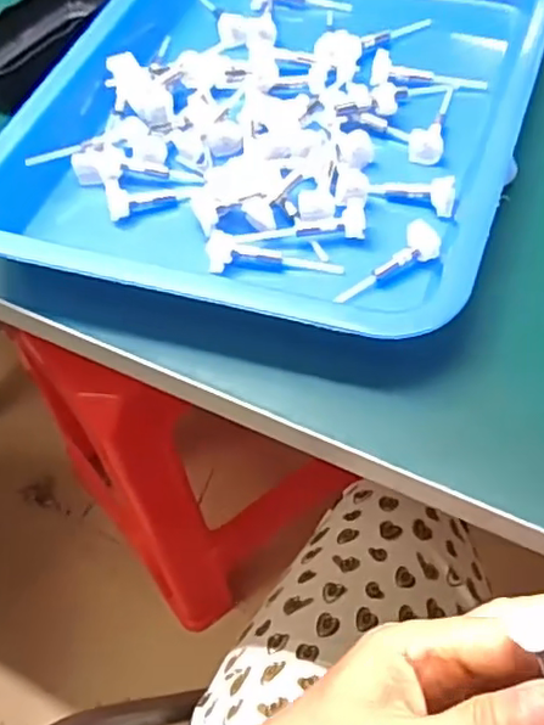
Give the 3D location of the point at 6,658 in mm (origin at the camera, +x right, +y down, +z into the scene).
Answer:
(-376, 428, 1039)

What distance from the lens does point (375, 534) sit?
548mm

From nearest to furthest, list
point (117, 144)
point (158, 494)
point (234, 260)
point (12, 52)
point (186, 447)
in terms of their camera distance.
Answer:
point (234, 260) < point (117, 144) < point (12, 52) < point (158, 494) < point (186, 447)

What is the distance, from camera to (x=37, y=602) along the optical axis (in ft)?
3.50

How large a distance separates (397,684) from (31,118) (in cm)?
35.1

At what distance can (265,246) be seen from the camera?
37.7 cm

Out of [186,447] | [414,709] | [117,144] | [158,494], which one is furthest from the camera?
[186,447]

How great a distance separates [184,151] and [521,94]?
184 millimetres

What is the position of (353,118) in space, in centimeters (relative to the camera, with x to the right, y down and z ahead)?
(4.8, -13.4, 42.1)

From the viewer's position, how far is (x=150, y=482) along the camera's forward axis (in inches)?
29.33

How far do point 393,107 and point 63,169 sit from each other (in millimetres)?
186

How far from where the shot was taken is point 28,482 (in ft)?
3.91

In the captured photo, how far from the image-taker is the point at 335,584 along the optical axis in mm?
510

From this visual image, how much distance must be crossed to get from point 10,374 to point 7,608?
1.382ft

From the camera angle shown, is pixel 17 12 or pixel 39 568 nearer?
pixel 17 12

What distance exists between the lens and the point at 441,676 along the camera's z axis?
23.9cm

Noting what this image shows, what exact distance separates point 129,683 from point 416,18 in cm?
93.0

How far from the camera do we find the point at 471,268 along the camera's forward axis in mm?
322

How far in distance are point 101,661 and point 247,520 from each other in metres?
0.33

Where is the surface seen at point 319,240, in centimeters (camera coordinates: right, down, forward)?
(2.6, -6.0, 37.6)

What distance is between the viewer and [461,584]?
0.53 metres

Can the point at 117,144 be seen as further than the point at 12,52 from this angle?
No
